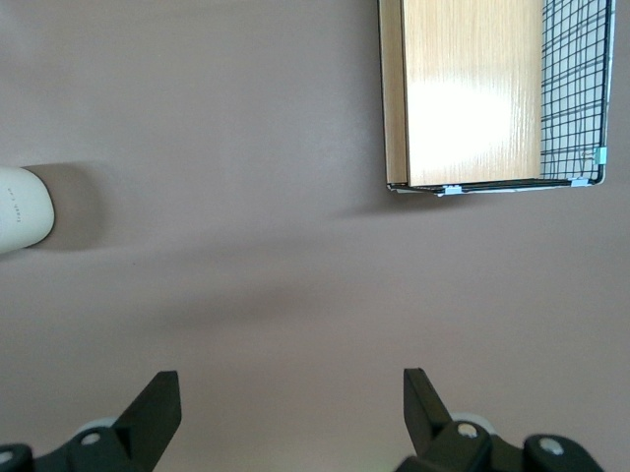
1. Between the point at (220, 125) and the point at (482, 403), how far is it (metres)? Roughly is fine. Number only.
0.64
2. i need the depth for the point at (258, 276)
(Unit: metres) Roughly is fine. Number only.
0.62
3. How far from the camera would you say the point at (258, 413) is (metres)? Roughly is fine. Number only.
0.65
